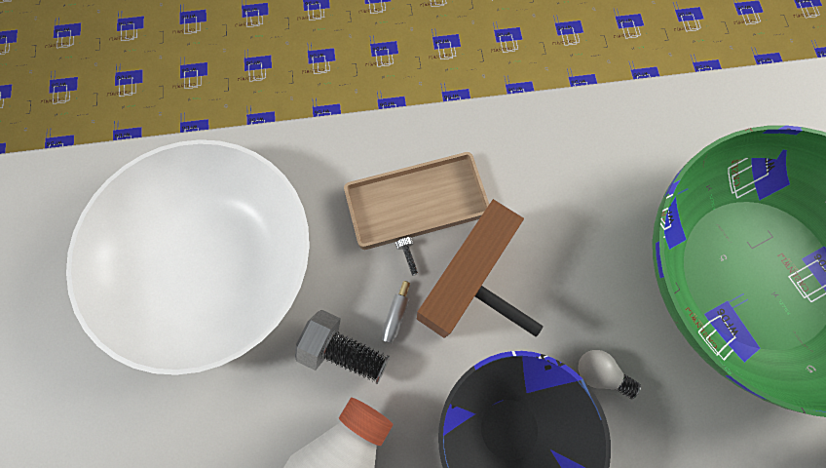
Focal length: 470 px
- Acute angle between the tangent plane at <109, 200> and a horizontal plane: 62°
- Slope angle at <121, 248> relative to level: 40°
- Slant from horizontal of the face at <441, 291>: 0°
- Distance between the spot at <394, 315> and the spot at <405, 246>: 0.05 m
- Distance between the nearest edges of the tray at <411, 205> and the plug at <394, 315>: 0.03 m
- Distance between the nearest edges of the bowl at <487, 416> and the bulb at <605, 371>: 0.02 m
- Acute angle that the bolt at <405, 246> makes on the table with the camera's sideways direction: 71°
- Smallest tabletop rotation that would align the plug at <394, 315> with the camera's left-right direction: 72°
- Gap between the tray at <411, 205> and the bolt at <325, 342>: 0.05 m
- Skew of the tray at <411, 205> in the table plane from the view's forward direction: 74°
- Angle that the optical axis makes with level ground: 75°
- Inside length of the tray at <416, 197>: 0.09 m
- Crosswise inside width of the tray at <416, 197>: 0.04 m
